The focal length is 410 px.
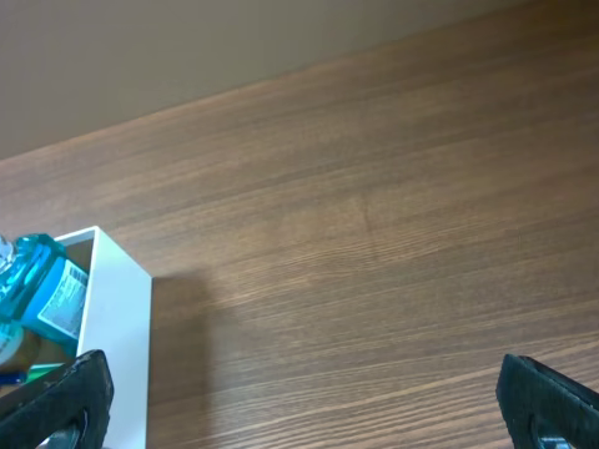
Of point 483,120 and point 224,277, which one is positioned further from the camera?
point 483,120

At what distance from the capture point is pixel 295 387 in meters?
0.36

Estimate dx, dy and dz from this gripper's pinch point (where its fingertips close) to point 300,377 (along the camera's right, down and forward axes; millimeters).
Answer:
(-3, 102, 266)

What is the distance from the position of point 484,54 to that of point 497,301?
0.39 m

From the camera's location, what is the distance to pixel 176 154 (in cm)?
58.8

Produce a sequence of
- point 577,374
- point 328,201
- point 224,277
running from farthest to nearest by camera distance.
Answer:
point 328,201, point 224,277, point 577,374

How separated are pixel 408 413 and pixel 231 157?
0.38m

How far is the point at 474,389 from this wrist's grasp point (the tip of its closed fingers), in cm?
28.4

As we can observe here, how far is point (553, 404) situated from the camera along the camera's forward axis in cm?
7.4

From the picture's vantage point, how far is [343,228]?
445mm

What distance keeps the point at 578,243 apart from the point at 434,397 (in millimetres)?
203

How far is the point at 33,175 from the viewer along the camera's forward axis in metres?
0.64

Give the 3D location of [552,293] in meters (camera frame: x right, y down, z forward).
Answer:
(0.225, 0.062, 0.351)

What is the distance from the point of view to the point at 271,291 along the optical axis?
0.42 meters

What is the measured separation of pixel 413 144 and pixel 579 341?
10.90 inches

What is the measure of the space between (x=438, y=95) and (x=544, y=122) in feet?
0.45

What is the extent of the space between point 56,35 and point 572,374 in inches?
27.50

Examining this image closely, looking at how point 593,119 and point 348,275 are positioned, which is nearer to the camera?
point 348,275

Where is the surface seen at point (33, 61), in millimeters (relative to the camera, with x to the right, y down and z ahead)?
(-369, -226, 569)

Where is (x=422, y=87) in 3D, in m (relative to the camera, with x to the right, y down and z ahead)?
(0.172, -0.191, 0.556)

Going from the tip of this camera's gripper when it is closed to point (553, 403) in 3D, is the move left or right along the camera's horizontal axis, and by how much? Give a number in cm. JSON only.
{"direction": "right", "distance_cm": 4.5}

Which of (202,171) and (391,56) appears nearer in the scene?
(202,171)

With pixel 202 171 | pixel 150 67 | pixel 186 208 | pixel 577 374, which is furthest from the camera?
pixel 150 67

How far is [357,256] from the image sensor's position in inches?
16.56

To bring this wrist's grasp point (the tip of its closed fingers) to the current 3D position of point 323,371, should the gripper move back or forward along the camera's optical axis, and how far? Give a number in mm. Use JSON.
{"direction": "forward", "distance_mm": 264}

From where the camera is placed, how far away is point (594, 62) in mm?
511

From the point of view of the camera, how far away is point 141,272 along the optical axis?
0.44 m
